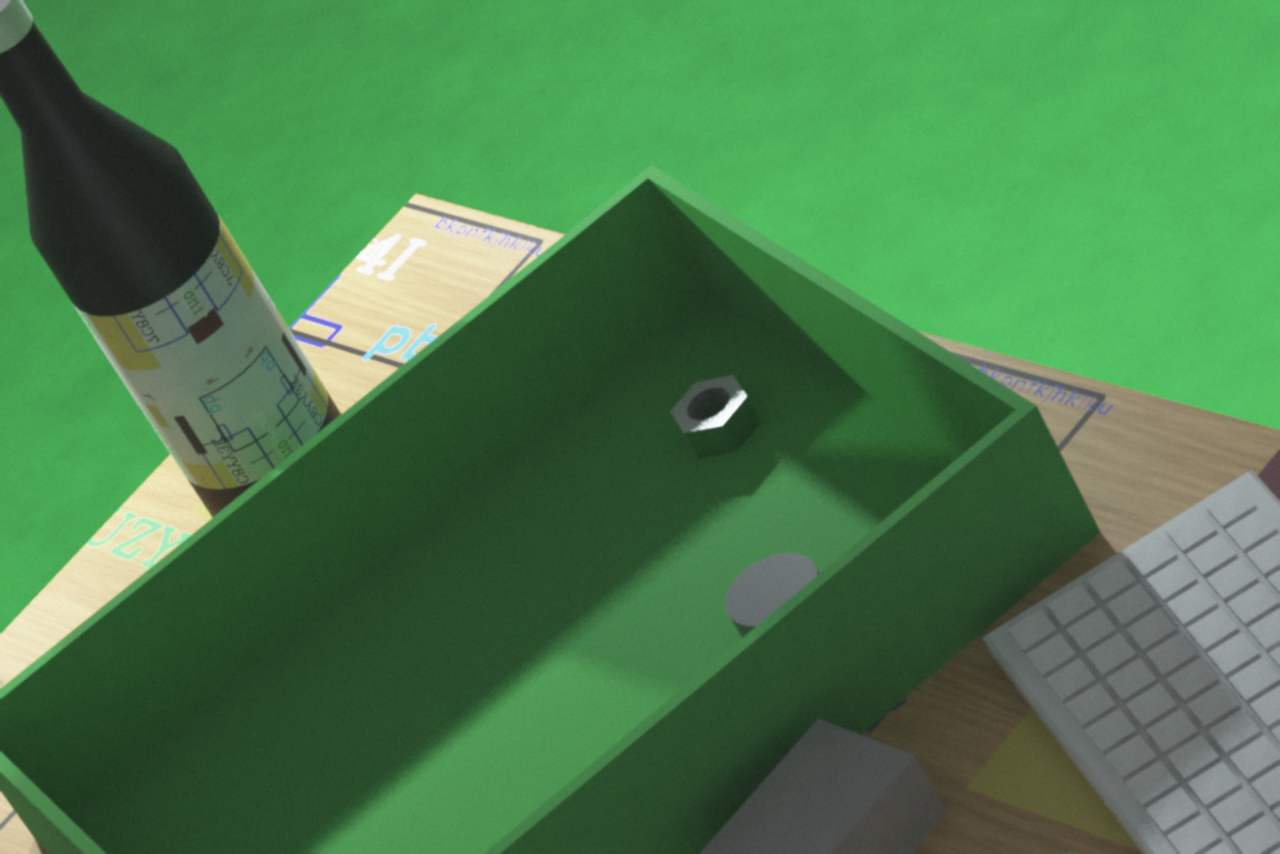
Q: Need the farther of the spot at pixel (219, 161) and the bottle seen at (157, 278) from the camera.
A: The spot at pixel (219, 161)
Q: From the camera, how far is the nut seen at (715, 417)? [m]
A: 2.30 m
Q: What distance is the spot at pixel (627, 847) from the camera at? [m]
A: 2.10 m
